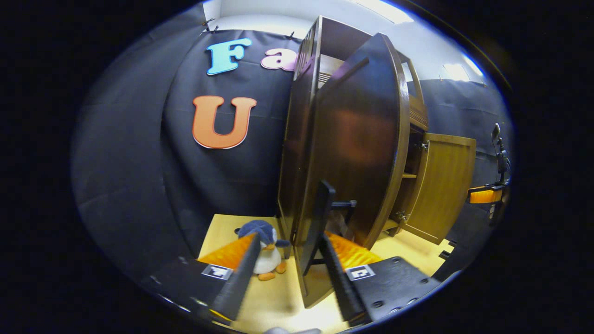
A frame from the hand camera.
Which is nearer in depth, the spot at pixel (336, 130) or the spot at pixel (292, 272)? Tell me briefly.
Answer:
It's the spot at pixel (336, 130).
Which is nearer in depth, the spot at pixel (219, 190) or the spot at pixel (378, 249)? Tell me briefly.
Answer:
It's the spot at pixel (378, 249).
Which is nearer in depth, the spot at pixel (196, 141) or the spot at pixel (277, 82)? Tell me briefly.
Answer:
It's the spot at pixel (196, 141).
How far is the spot at pixel (256, 206) from me, looking through this camera? Tell me briefly.
Answer:
Somewhere near 28.0 inches.
